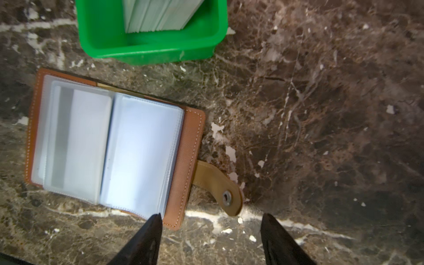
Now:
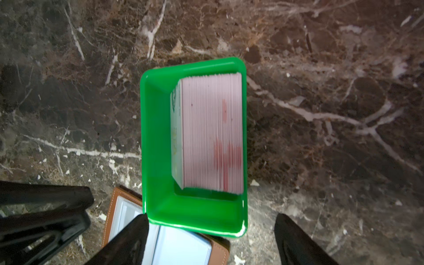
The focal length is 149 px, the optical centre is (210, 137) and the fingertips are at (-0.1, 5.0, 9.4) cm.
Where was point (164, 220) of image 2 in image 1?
[113, 51]
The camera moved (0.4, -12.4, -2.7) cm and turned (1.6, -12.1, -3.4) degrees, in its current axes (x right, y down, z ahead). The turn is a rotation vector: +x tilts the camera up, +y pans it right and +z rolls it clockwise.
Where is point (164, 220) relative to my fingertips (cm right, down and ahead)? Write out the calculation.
Same point in image 1: (113, 51)
Lens distortion: small
Corrected for the turn = (113, 51) rotated by (-1.6, 12.1, 3.4) degrees = (158, 61)
Disparity in y = 61 − 220 = -159 px
Pixels from centre = 61 − 137 = -76 px
Depth = (focal length × move down − pixels from centre × move ahead) ÷ disparity = (149 × (-12.4) − (-76) × (-2.7)) ÷ (-159) = (-1847.6 − 205.2) ÷ (-159) = -2052.8 ÷ (-159) = 12.9 cm
Right of the camera ≈ -4.0 cm
Down from the camera ≈ 6.7 cm
Offset = (right, down, depth) − fingertips = (-4.0, 6.7, 12.9) − (-0.1, 5.0, 9.4) = (-3.9, 1.7, 3.5) cm
Would the fingertips close on that exact spot? no
